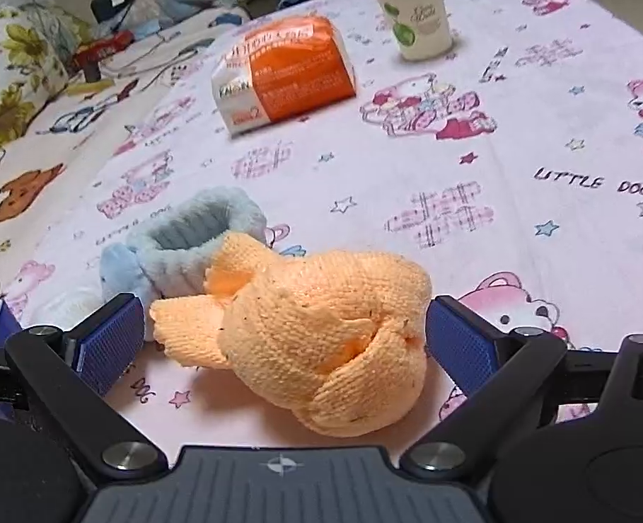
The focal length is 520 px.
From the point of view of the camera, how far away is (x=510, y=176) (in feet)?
0.906

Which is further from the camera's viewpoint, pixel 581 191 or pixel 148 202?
pixel 148 202

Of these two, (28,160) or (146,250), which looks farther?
(28,160)

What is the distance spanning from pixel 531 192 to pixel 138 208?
1.005 ft

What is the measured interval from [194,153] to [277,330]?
1.160ft

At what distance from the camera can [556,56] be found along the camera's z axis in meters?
0.366

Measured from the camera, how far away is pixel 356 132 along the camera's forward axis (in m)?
0.382

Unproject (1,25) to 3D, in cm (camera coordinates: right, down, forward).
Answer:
(-97.3, -68.4, 126.5)

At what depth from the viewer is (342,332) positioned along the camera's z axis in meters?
0.148

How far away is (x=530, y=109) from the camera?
0.320m

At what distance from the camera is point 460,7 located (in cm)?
54.0

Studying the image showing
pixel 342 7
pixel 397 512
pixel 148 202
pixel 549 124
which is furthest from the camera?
pixel 342 7

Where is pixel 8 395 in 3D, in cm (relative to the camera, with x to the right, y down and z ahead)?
(-5.9, 2.8, 8.7)

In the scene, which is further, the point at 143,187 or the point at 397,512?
the point at 143,187

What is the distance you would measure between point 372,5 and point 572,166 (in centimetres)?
52.8

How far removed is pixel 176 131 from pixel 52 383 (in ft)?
1.657

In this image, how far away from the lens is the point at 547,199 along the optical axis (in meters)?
0.251

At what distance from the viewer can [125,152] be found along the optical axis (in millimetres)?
553

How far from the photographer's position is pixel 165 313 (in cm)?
19.8

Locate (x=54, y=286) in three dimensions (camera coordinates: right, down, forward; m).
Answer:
(-0.201, 0.025, 0.364)

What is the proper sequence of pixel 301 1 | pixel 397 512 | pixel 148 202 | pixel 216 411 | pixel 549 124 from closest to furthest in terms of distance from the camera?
pixel 397 512
pixel 216 411
pixel 549 124
pixel 148 202
pixel 301 1

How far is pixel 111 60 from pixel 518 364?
5.750ft

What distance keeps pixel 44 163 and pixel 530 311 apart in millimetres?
1073
